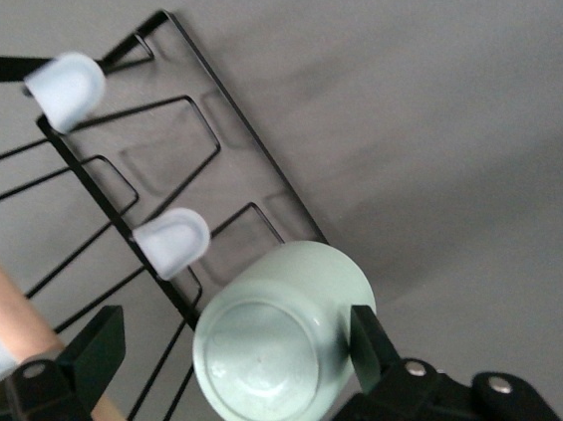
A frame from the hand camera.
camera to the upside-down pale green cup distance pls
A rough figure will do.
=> 144 mm
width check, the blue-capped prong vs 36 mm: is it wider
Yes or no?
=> no
